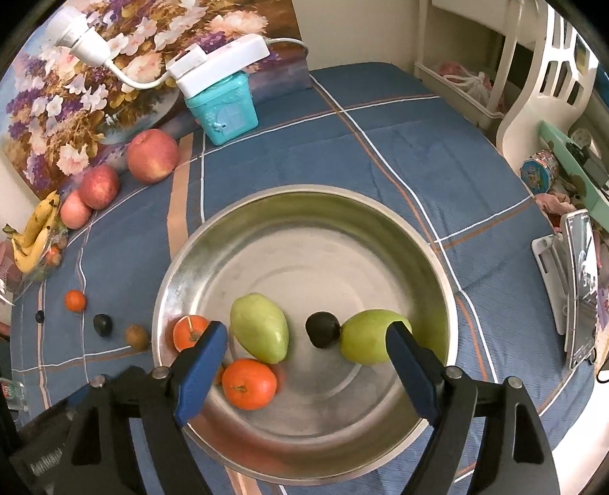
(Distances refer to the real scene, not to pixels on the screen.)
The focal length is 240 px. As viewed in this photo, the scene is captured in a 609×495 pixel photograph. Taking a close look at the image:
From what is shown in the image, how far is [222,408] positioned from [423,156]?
327 millimetres

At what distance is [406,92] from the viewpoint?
0.307 m

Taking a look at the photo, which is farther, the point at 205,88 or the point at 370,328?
the point at 205,88

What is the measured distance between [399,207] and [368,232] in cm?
5.0

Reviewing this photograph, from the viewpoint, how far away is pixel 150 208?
259mm

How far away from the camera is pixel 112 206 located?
11.46 inches

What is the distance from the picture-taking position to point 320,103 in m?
0.307

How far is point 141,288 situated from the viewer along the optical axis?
216 mm

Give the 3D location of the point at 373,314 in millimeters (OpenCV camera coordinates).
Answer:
(46, 44, 148)

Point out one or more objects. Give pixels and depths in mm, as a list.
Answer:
- round steel bowl (267, 212): 207 mm

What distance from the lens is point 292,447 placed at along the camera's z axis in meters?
0.134

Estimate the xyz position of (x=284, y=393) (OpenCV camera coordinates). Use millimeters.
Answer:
(-16, 113, 159)

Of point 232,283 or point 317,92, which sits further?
point 317,92

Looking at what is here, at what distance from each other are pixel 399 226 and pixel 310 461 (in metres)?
0.191

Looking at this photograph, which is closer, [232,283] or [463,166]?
[232,283]

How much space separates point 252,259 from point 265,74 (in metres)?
0.293

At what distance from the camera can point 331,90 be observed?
0.324m

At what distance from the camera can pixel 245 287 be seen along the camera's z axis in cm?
20.2
